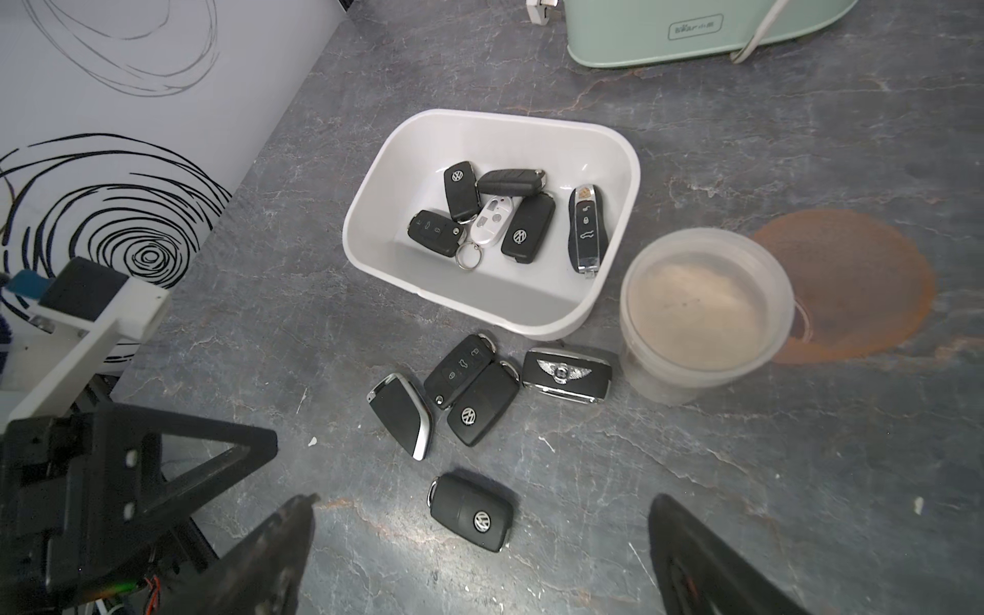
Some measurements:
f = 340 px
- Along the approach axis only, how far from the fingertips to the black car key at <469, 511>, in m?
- 0.104 m.
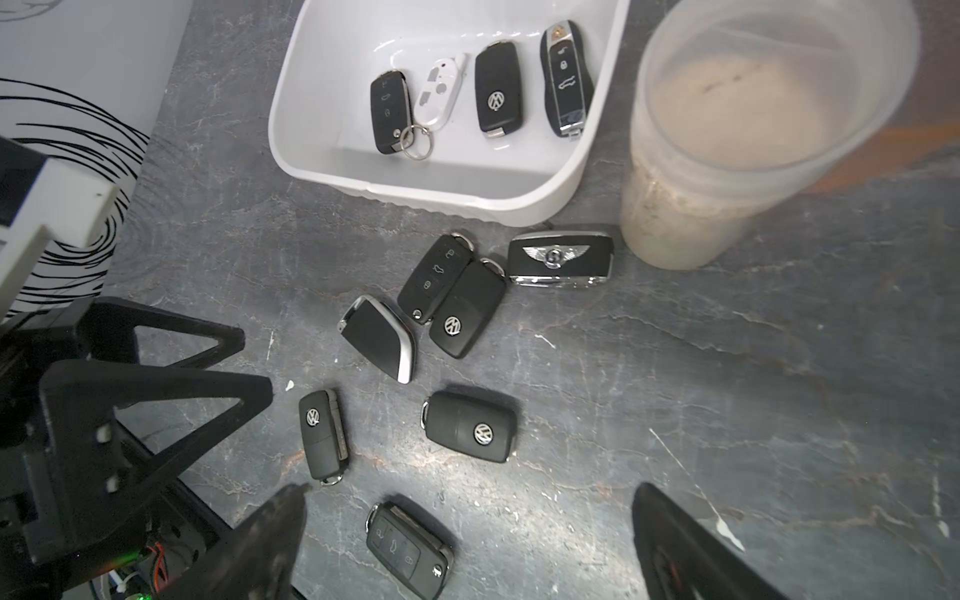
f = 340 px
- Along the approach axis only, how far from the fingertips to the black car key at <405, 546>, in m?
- 0.072 m.
